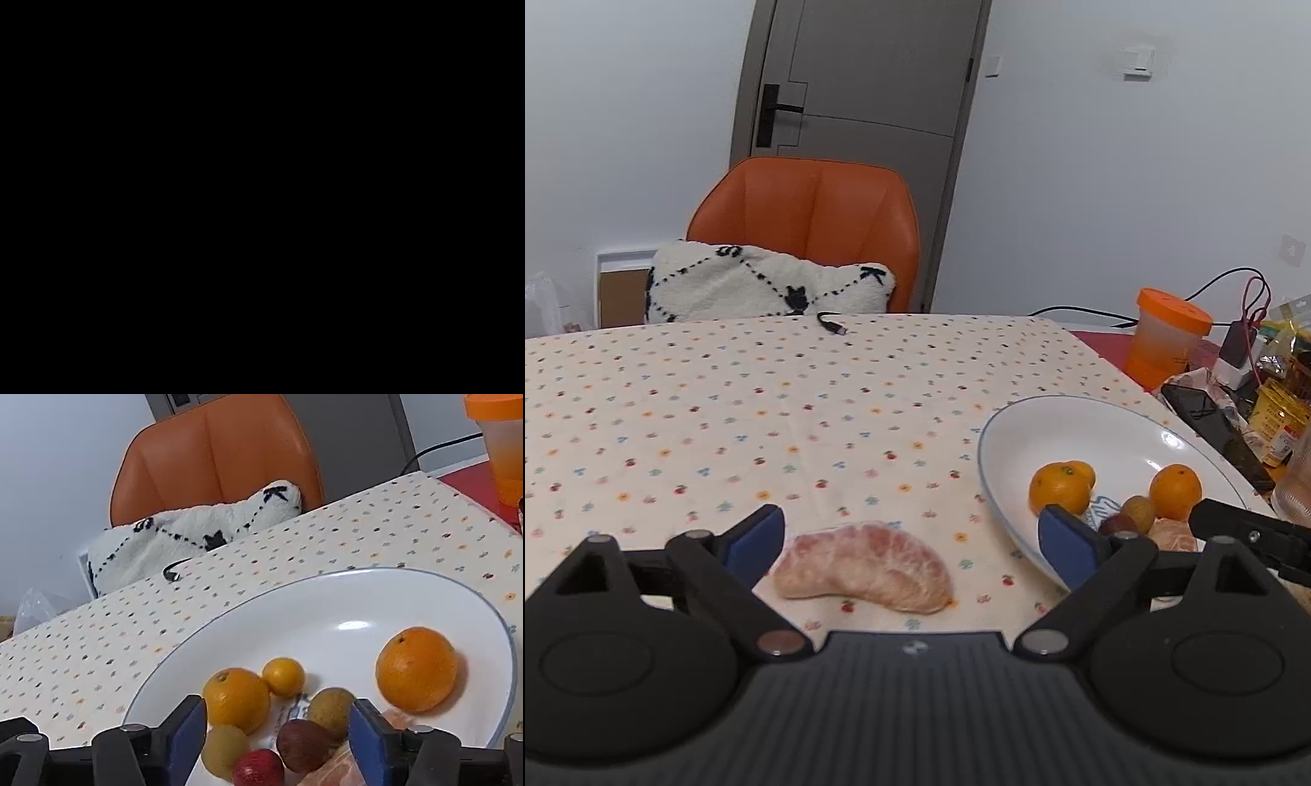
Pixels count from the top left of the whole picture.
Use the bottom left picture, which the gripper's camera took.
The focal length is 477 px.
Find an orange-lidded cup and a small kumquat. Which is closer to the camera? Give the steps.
Orange-lidded cup: at (520, 441), depth ~ 35.6 cm
Small kumquat: at (282, 676), depth ~ 26.1 cm
Depths: 26.1 < 35.6
Closer to the camera: small kumquat
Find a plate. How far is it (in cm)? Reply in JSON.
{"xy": [390, 605], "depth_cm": 28.4}
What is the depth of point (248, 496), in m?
0.964
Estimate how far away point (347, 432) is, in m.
1.716
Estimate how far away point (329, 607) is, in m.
0.307
